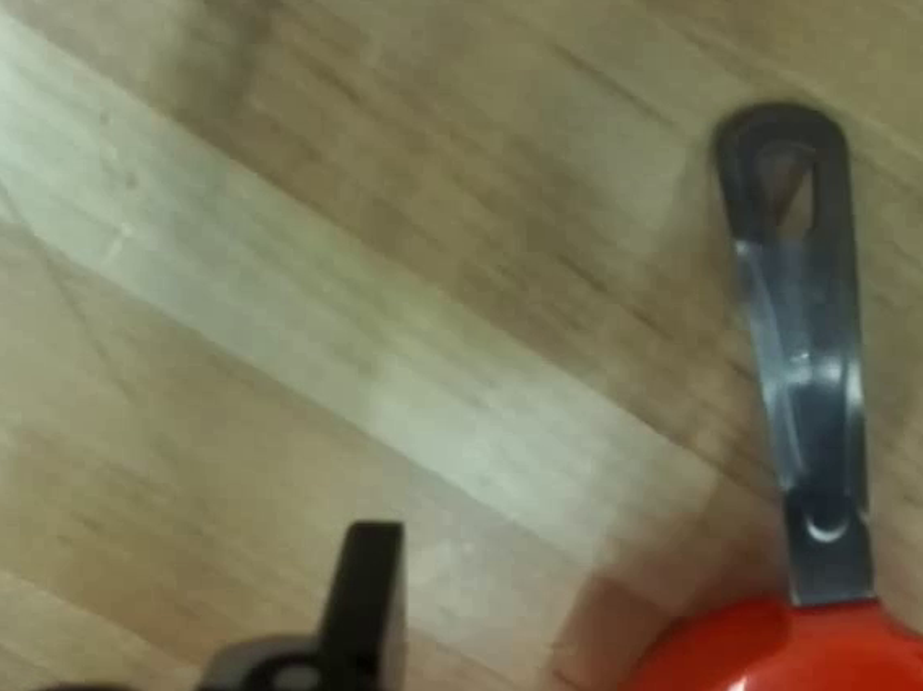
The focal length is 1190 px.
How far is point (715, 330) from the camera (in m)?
0.195
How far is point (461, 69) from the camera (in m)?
0.178
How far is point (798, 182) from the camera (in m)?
0.182
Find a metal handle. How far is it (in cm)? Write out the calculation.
Pixel: (777, 143)
Edges: (772, 105), (858, 598)
Span in the image = √((858 - 772)² + (598 - 105)²) = 500 px
Real span ≈ 7.7 cm
Distance from the camera = focal length · real span / span in the image = 1190 · 7.7 / 500 = 18.3 cm
